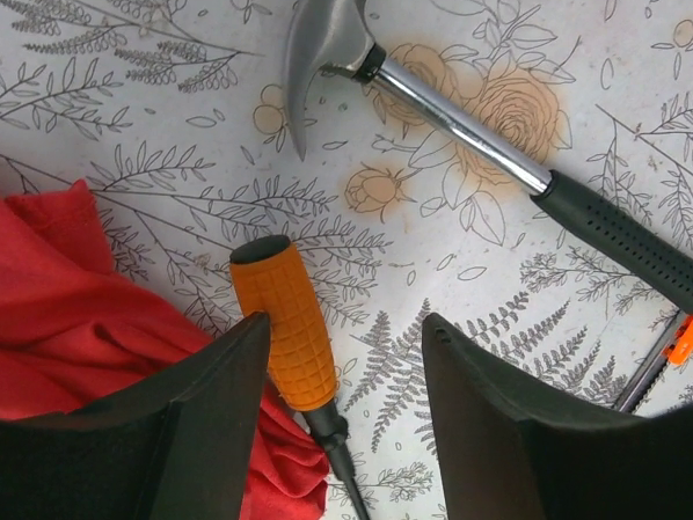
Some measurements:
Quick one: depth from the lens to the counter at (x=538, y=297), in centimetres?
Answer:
Roughly 19.3cm
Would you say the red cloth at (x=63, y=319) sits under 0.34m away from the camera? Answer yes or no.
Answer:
Yes
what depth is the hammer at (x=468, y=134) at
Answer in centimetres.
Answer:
Roughly 15.2cm
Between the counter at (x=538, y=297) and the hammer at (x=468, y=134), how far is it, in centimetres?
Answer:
Roughly 8.3cm
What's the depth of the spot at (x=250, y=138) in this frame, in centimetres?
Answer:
Roughly 15.3cm
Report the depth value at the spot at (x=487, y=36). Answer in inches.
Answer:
Roughly 6.1in
